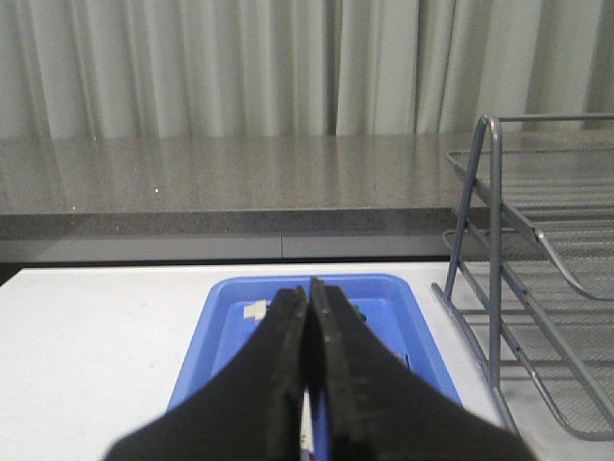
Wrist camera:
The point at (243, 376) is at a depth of 0.076 m.
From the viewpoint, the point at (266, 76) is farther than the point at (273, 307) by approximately 1.068 m.
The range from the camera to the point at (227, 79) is 1.190 m.
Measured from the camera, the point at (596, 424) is 0.417 m away.
